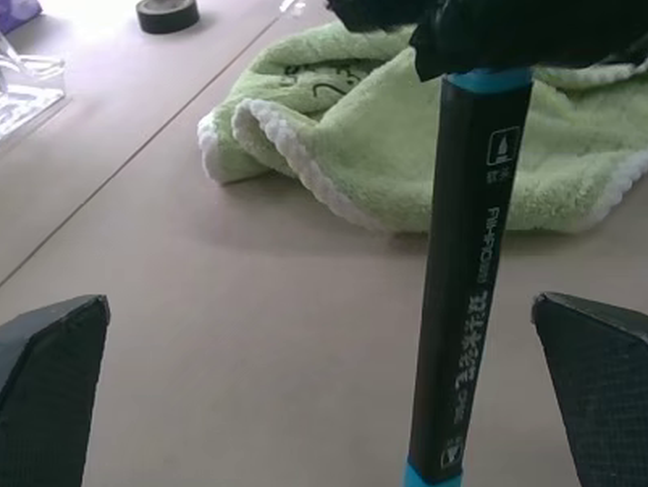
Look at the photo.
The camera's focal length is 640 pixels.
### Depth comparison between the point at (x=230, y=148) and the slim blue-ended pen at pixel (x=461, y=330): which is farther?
point at (x=230, y=148)

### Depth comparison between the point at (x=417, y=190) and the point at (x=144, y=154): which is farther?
point at (x=144, y=154)

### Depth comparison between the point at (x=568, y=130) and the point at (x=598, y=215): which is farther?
point at (x=568, y=130)

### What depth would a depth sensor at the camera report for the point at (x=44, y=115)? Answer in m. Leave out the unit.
0.380

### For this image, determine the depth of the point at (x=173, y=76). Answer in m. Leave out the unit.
0.408

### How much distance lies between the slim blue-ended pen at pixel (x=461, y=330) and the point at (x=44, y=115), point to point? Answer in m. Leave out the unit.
0.342

